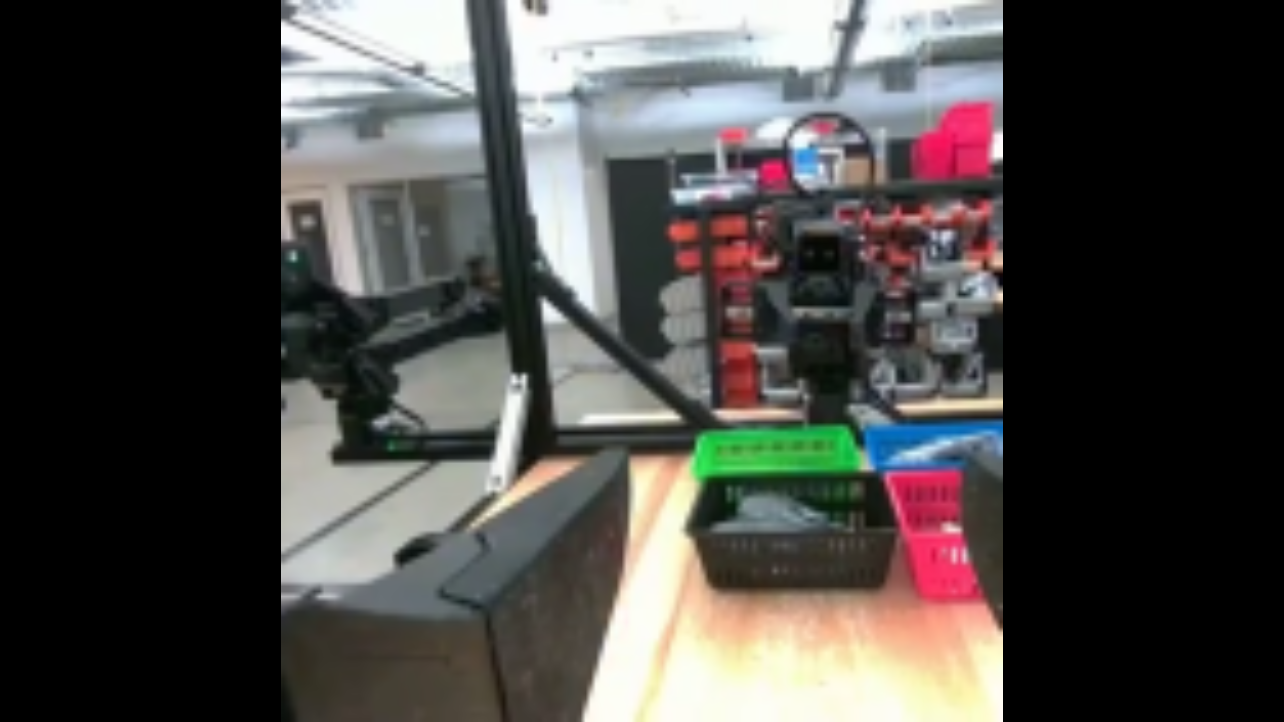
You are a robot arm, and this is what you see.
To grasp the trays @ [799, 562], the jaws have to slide right.
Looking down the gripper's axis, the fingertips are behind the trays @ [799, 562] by 274 millimetres.
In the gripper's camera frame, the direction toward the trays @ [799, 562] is down.
